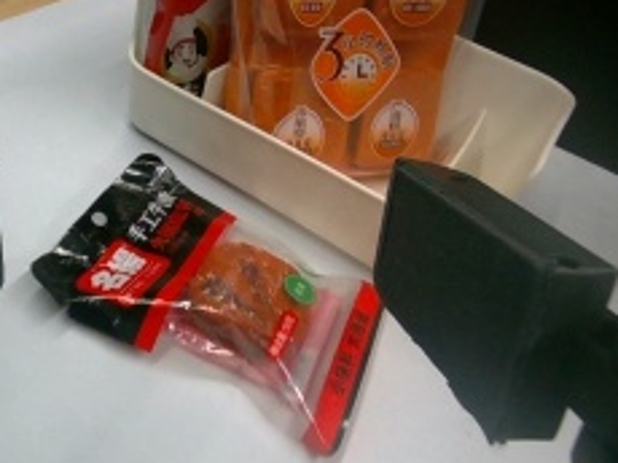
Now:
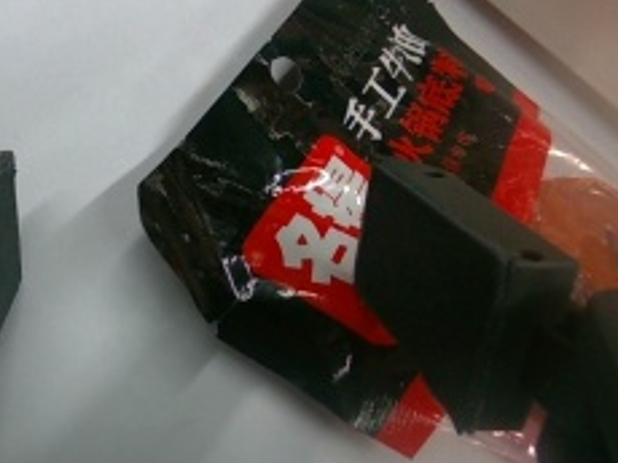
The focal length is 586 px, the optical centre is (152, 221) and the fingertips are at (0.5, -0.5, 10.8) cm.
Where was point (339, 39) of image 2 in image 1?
[128, 201]
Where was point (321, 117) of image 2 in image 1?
[115, 233]
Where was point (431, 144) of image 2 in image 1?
[169, 238]
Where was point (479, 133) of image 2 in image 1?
[192, 231]
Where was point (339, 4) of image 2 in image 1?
[127, 187]
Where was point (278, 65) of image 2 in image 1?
[95, 215]
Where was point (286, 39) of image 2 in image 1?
[100, 204]
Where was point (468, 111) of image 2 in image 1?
[189, 224]
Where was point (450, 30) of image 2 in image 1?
[189, 190]
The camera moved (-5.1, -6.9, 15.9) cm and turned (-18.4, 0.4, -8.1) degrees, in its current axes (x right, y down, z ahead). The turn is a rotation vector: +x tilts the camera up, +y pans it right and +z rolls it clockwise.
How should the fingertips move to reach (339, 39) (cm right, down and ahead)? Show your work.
Match in image 1: (128, 201)
Lens distortion: small
With the camera's turn undone = (128, 201) rotated by (18.4, -0.4, 8.1) degrees = (139, 0)
Parallax in x = 139 - 339 = -200 px
Pixels from centre = 139 - 152 = -13 px
Depth = (focal length * move right - pixels from centre * move ahead) / parallax = (586 * (-5.1) - (-13) * 15.9) / (-200) = (-2988.6 - (-206.7)) / (-200) = -2781.9 / (-200) = 13.9 cm
Right of the camera = (x - centre x) * depth / focal length = (339 - 152) * 13.9 / 586 = 4.4 cm
Down from the camera = (y - centre y) * depth / focal length = (39 - 221) * 13.9 / 586 = -4.3 cm
From the fingertips = (right, down, depth) - fingertips = (4.4, -4.3, 13.9) - (0.5, -0.5, 10.8) = (3.9, -3.8, 3.1) cm
Between the fingers? no
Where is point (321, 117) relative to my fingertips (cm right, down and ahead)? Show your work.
Match in image 1: (115, 233)
Lens distortion: small
With the camera's turn undone = (115, 233) rotated by (18.4, -0.4, 8.1) degrees = (121, 34)
Parallax in x = 121 - 321 = -200 px
Pixels from centre = 121 - 152 = -31 px
Depth = (focal length * move right - pixels from centre * move ahead) / parallax = (586 * (-5.1) - (-31) * 15.9) / (-200) = (-2988.6 - (-492.9)) / (-200) = -2495.7 / (-200) = 12.5 cm
Right of the camera = (x - centre x) * depth / focal length = (321 - 152) * 12.5 / 586 = 3.6 cm
Down from the camera = (y - centre y) * depth / focal length = (117 - 221) * 12.5 / 586 = -2.2 cm
From the fingertips = (right, down, depth) - fingertips = (3.6, -2.2, 12.5) - (0.5, -0.5, 10.8) = (3.1, -1.7, 1.7) cm
Between the fingers? no
